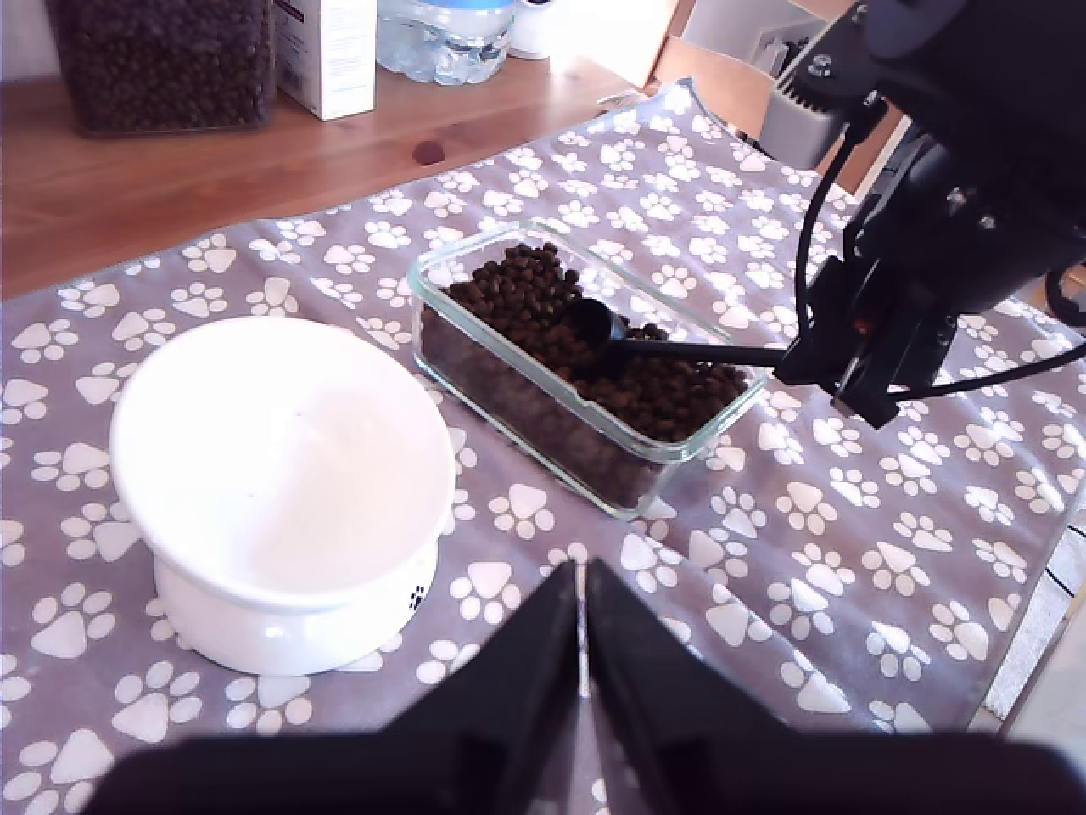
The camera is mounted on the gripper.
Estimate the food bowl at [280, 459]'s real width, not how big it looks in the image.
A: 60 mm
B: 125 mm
B

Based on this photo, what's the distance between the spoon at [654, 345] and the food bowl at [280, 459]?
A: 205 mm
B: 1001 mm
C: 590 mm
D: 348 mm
A

